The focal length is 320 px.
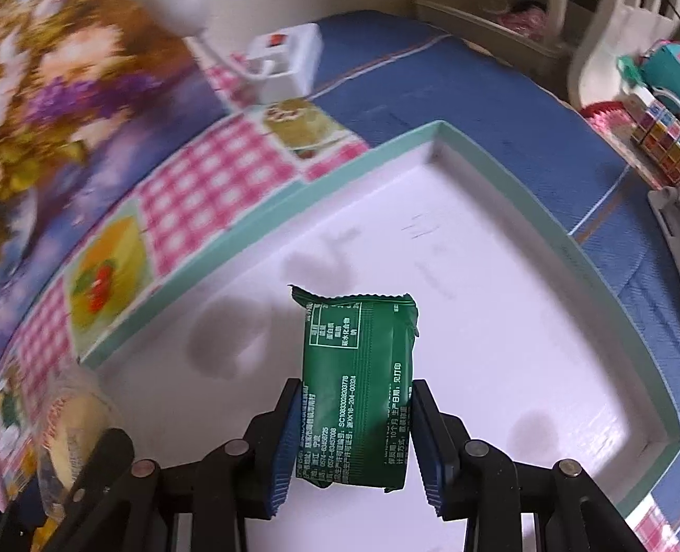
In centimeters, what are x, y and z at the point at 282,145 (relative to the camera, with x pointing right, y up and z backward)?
(-4.5, 10.1, -23.1)

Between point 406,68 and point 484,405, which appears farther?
point 406,68

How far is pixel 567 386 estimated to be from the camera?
0.413 feet

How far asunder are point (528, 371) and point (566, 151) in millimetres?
167

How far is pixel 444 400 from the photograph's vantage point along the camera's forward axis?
138mm

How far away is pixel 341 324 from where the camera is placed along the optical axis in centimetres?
11.7

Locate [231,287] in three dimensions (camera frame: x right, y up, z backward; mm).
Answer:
(-66, -6, -187)

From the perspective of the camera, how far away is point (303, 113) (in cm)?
24.3

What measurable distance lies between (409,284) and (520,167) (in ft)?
0.39

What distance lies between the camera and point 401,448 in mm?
97

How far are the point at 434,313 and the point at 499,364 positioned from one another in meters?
0.04

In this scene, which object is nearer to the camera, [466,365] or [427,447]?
[427,447]

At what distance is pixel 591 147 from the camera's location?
0.590 ft

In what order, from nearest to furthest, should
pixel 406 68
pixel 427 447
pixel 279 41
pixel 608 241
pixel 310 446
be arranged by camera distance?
pixel 427 447
pixel 310 446
pixel 608 241
pixel 279 41
pixel 406 68

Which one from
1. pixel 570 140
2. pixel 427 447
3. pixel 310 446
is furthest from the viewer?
pixel 570 140

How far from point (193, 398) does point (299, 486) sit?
0.08 m

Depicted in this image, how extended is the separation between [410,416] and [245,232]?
0.414 ft

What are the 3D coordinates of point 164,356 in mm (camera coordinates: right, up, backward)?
(-113, -49, -179)

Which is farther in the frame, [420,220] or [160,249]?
[160,249]

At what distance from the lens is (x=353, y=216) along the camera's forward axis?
7.44 inches

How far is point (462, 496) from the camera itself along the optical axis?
0.193 ft

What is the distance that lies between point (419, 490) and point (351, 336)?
8.6cm

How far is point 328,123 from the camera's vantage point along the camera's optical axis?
23.0cm
